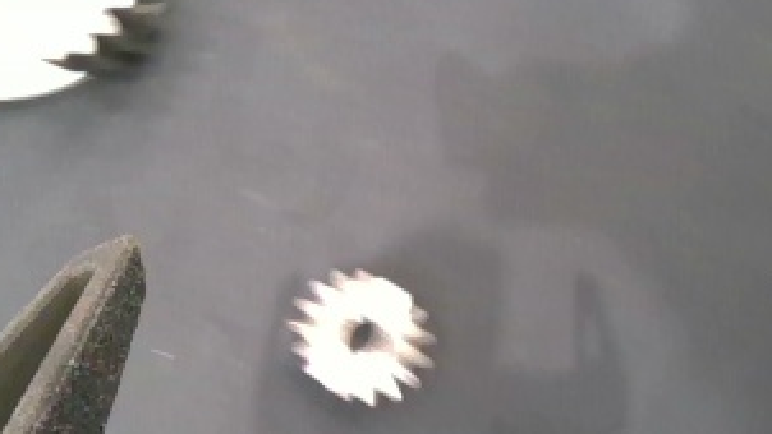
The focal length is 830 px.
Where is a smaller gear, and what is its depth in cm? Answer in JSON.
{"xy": [361, 333], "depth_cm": 28.3}
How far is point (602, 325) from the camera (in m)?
0.30
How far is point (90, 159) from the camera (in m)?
0.30
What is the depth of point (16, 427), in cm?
8.7
